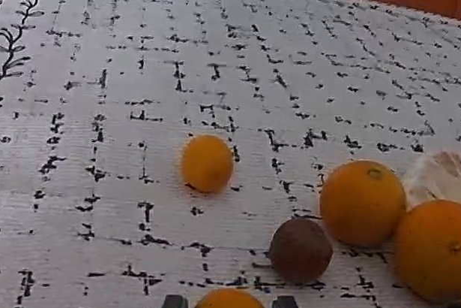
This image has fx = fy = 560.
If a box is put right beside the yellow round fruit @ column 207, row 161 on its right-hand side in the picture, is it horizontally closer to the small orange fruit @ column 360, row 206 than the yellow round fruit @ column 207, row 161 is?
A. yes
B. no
A
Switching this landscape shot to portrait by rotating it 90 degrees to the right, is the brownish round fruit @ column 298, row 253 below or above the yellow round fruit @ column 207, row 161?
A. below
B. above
A
